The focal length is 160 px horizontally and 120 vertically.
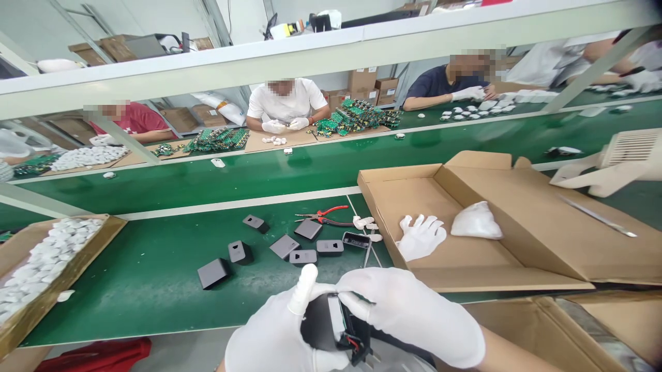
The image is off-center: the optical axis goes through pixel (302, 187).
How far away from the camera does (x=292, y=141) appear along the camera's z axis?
871 mm

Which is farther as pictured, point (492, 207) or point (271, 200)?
point (271, 200)

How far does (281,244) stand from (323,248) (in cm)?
10.5

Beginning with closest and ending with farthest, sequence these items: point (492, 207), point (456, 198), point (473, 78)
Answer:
point (492, 207), point (456, 198), point (473, 78)

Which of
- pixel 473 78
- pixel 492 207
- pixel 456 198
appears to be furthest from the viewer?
pixel 473 78

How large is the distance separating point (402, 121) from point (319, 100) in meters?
0.512

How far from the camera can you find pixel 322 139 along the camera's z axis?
0.852 m

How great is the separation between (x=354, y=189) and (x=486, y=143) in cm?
172.9

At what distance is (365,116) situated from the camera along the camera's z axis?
81.6 cm

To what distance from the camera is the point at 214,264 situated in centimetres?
37.7

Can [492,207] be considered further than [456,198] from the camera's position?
No

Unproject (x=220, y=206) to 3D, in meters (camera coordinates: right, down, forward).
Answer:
(-0.288, 0.089, 0.574)

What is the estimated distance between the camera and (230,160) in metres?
1.014

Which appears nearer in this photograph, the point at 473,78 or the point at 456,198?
the point at 456,198

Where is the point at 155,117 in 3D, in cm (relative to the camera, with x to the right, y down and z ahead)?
(-98.6, -61.4, 109.9)

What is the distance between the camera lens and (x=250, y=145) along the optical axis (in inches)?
35.35

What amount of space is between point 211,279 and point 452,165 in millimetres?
746

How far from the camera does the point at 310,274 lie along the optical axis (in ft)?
0.584

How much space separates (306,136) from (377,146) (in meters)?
0.476

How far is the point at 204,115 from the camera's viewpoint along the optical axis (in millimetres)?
2743

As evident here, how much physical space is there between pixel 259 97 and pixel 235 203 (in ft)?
2.935

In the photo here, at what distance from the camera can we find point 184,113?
99.33 inches

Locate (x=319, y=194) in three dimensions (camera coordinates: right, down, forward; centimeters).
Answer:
(5.9, 3.6, 56.6)
